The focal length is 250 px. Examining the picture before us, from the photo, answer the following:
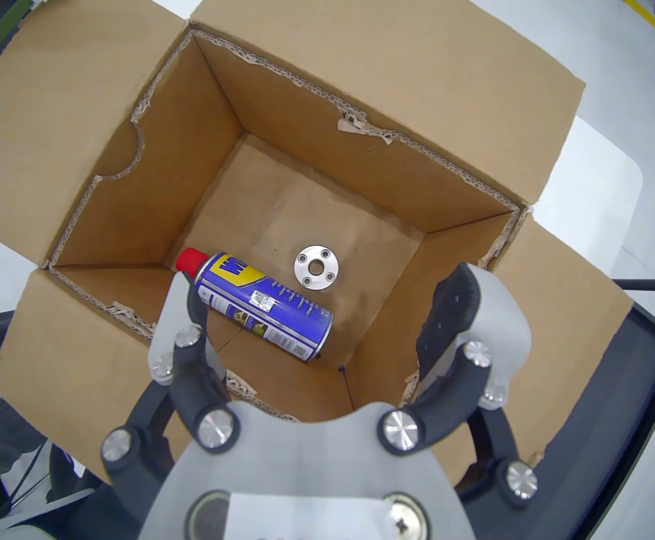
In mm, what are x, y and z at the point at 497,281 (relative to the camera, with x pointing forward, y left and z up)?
(87, -61, -5)

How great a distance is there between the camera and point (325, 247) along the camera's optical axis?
309 mm

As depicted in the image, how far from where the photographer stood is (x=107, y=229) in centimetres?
20.7

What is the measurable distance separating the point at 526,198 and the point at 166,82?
29.9cm

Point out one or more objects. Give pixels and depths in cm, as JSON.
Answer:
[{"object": "box", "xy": [358, 122], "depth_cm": 18.4}, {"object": "disc", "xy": [317, 266], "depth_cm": 32.1}, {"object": "can", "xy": [262, 307], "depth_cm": 26.4}]

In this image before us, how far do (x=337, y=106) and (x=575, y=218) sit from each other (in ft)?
1.353

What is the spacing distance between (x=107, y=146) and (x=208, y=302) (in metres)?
0.169

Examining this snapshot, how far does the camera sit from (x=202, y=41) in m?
0.178

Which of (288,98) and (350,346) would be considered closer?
(288,98)

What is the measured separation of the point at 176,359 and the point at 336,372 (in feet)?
0.886

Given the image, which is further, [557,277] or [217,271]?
[217,271]

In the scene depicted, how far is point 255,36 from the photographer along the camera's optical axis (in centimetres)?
16.7

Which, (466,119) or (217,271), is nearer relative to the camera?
(466,119)

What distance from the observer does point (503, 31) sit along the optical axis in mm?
170

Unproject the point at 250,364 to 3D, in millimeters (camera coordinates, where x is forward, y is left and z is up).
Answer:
(224, 72, -87)

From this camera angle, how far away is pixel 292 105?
20.9 centimetres

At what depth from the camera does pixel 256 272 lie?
0.286 m

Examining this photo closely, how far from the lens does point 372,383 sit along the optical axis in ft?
0.799
